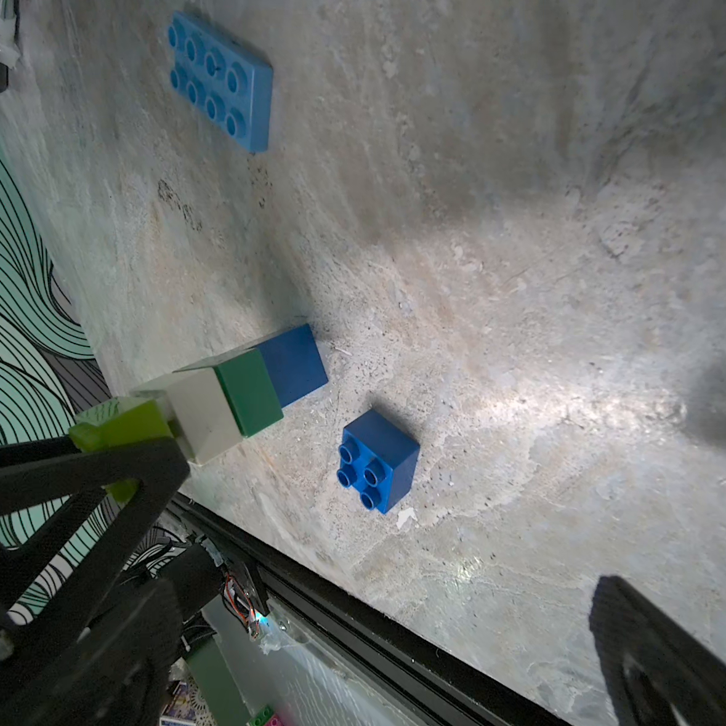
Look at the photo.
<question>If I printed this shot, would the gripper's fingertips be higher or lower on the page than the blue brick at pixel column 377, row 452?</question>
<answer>lower</answer>
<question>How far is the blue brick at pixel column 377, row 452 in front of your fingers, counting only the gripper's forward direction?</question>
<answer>0.086 m</answer>
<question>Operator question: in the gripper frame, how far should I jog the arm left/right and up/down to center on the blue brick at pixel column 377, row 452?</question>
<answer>left: 0.001 m / down: 0.027 m</answer>
